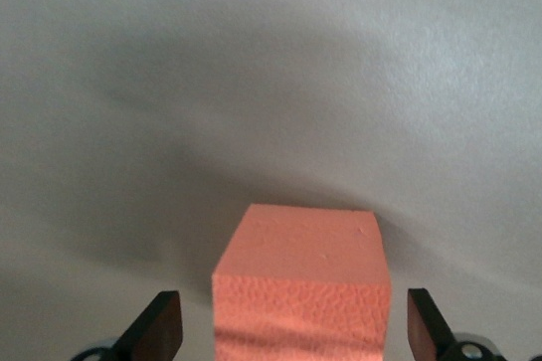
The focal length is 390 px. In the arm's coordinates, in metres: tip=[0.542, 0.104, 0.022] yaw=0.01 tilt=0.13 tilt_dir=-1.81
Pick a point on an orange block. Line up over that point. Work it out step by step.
Orange block: pixel (301, 284)
Where the gripper would land: (295, 294)
Offset right in the image ≈ 0.006 m
Offset up in the image ≈ 0.028 m
Image right, in the arm's axes = (cos(yaw), sin(yaw)) = (cos(0.01), sin(0.01)) = (1.000, 0.010)
Image up, in the arm's axes = (-sin(yaw), cos(yaw)) = (-0.010, 1.000)
Move = offset right × image right + offset up × image up = 0.006 × (1.000, 0.010) + 0.028 × (-0.010, 1.000) = (0.006, 0.028) m
Goal = tip + move = (0.542, 0.104) + (0.006, 0.028) = (0.548, 0.132) m
Length of the move = √(0.006² + 0.028²) = 0.029 m
Lined up before moving (within 0.02 m)? 0.029 ≥ 0.02, so no
